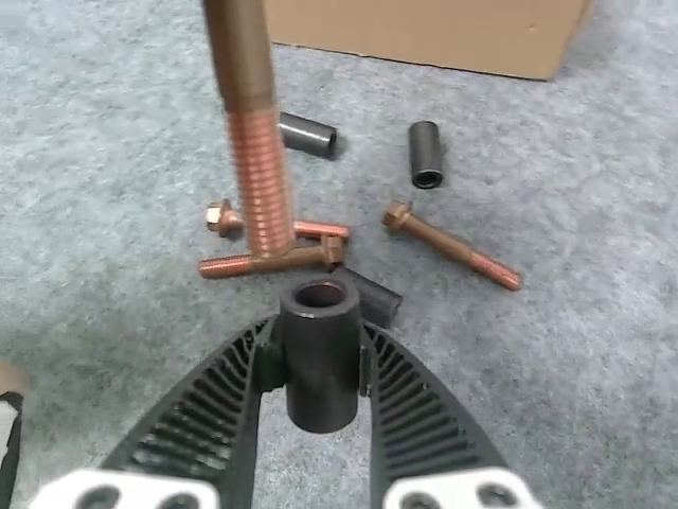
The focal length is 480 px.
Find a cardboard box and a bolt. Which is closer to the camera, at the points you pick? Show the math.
Cardboard box: pixel (512, 37), depth ≈ 27.2 cm
Bolt: pixel (398, 217), depth ≈ 24.2 cm
Compare the depths: 24.2 < 27.2
Closer to the camera: bolt
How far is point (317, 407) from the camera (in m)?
0.12
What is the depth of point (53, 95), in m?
0.30
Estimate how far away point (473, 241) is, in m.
0.25
